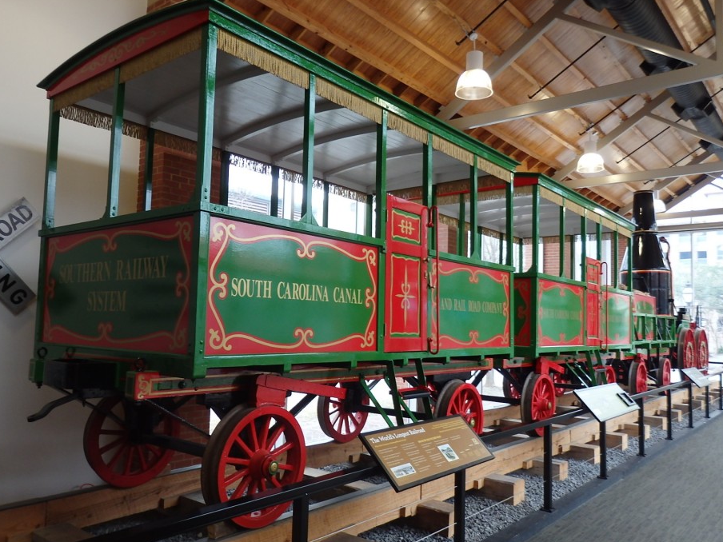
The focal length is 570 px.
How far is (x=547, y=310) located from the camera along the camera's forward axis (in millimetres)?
6386

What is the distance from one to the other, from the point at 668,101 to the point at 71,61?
12.9 meters

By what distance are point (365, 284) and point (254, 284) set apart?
973 millimetres

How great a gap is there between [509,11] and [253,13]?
157 inches

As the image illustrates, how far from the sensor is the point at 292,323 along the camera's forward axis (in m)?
3.37

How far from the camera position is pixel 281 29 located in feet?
21.6

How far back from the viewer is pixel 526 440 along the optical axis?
5746mm

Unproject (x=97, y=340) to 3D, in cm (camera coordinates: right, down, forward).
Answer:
(-164, 43, 351)

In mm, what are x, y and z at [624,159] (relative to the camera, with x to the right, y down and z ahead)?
(6527, -2772, 14375)

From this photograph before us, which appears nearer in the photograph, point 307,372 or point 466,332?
point 307,372

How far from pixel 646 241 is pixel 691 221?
22.5ft

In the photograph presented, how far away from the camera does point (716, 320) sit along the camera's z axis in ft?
57.2

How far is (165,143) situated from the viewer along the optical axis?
16.2 feet

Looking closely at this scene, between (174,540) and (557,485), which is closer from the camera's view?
(174,540)

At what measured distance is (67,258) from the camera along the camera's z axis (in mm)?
3800

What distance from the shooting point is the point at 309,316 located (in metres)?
3.48

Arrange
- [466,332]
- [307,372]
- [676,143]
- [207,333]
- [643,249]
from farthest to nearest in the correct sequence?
[676,143] → [643,249] → [466,332] → [307,372] → [207,333]

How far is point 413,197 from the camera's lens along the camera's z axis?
23.8ft

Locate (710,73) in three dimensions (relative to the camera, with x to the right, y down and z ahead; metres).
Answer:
(4.67, -2.64, 7.77)

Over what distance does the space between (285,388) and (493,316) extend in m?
2.70

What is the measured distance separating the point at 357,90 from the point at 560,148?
9538mm

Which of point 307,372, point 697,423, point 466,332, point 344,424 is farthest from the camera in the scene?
point 697,423

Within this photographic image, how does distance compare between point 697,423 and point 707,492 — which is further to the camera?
point 697,423
